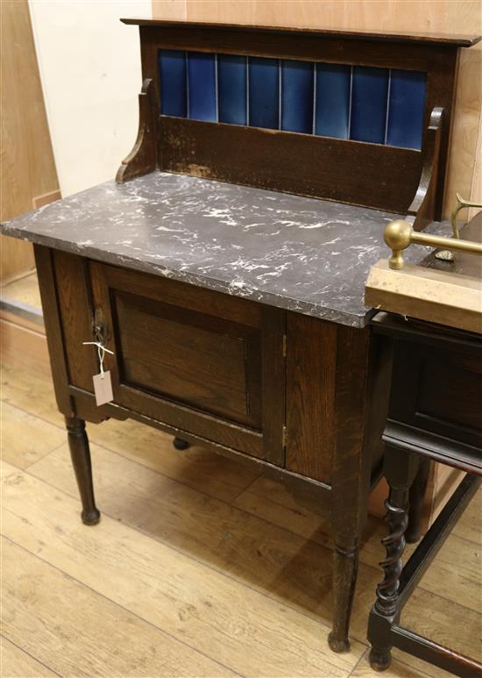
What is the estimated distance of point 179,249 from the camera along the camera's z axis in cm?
152

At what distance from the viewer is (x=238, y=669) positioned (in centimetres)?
169

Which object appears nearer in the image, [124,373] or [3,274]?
[124,373]

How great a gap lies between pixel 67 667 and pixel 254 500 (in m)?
0.69

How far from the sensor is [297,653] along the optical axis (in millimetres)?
1727

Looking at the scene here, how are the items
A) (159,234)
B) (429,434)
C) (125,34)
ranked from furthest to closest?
(125,34) > (159,234) > (429,434)

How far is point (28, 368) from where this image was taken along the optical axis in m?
2.86

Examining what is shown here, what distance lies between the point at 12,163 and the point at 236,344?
5.31ft

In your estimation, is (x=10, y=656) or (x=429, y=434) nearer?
(x=429, y=434)

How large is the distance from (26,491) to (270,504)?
27.7 inches

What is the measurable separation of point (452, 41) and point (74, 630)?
1.48 m

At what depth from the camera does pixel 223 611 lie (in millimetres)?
1840

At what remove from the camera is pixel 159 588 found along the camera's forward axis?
191 cm

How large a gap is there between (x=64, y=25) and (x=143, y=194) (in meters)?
0.69

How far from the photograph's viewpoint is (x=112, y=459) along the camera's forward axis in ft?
7.83

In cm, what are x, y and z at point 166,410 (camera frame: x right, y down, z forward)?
(-16, 15, 169)

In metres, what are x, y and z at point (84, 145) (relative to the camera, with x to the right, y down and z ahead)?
(-0.46, -0.57, 2.31)

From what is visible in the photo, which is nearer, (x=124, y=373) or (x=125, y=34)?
(x=124, y=373)

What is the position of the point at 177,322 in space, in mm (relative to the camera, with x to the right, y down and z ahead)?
(-128, -33, 1579)

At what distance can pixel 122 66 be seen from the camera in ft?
6.95

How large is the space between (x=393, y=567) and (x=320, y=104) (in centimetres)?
98

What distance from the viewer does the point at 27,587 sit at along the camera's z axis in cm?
192

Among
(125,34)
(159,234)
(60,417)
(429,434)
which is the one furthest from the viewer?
(60,417)
